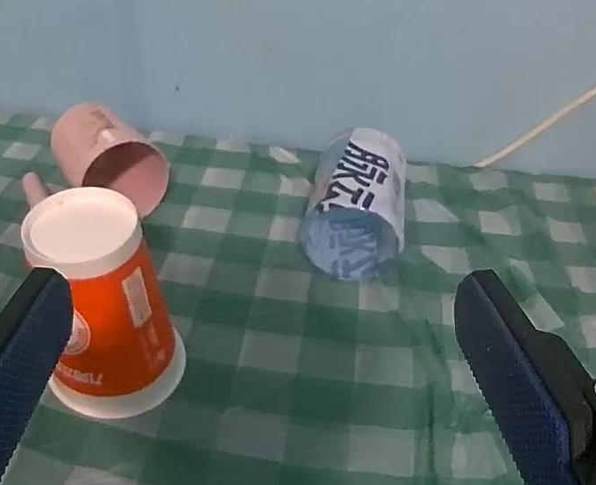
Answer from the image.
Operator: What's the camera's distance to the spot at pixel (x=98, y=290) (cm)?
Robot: approx. 24.3 cm
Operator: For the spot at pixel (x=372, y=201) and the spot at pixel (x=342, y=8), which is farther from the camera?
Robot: the spot at pixel (x=342, y=8)
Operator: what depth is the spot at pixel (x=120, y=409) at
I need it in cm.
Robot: approx. 28.7 cm
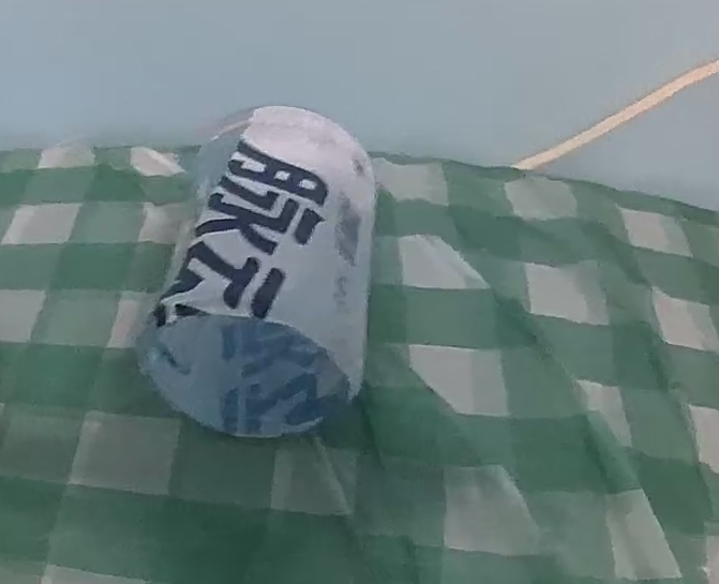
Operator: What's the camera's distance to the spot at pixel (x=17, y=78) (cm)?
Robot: approx. 30.7 cm
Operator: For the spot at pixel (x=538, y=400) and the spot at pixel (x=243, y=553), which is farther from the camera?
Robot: the spot at pixel (x=538, y=400)
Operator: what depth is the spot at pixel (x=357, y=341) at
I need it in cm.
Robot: approx. 19.6 cm
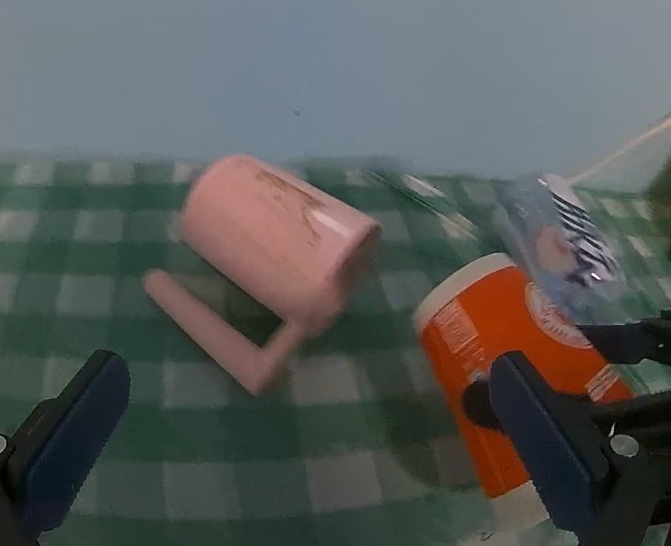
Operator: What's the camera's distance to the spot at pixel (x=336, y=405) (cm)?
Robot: approx. 22.9 cm
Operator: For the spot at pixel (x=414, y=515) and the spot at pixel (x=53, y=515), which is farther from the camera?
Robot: the spot at pixel (x=414, y=515)
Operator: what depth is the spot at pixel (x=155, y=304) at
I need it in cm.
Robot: approx. 24.3 cm
